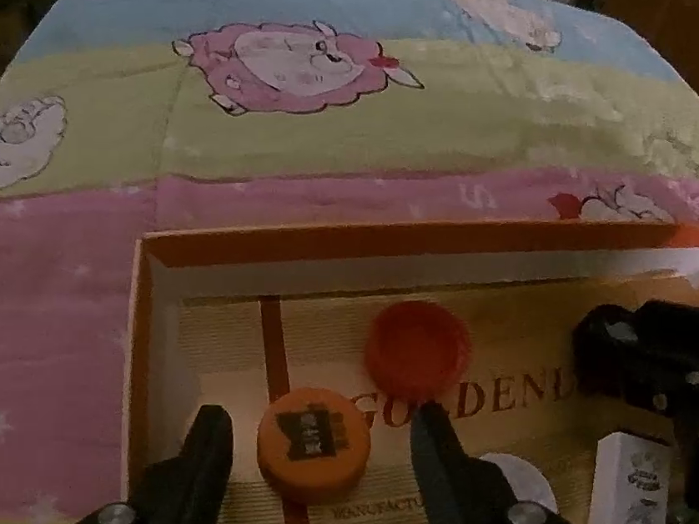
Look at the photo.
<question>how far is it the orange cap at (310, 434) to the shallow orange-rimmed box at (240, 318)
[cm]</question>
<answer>4.9 cm</answer>
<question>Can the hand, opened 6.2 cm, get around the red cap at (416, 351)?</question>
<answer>yes</answer>
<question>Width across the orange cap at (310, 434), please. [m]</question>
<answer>0.028 m</answer>
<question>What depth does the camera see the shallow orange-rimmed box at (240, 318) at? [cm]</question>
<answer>15.9 cm</answer>
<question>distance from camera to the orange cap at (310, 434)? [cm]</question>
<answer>12.6 cm</answer>
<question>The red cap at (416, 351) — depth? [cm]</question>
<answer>15.0 cm</answer>
